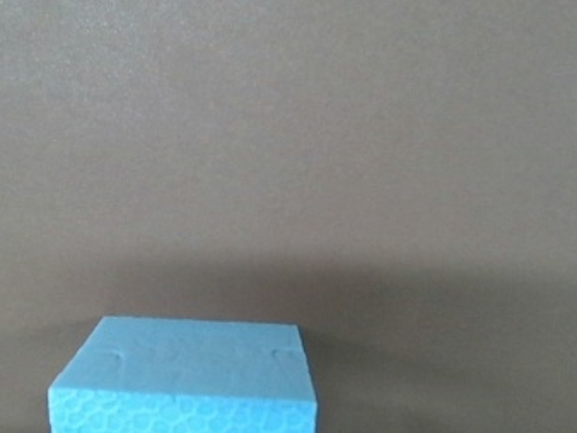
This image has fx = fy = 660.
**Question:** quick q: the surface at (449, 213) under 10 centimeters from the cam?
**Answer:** No.

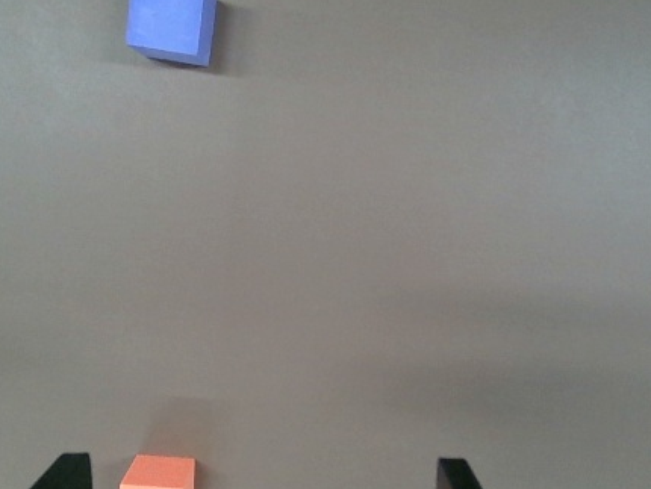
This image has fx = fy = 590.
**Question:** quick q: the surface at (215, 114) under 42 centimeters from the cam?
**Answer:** No.

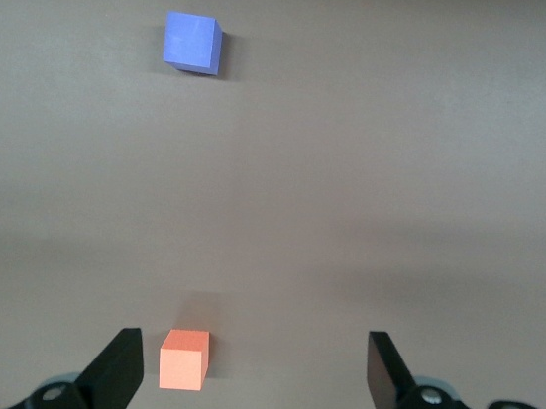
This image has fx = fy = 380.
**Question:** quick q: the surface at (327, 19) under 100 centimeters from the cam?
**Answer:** Yes.

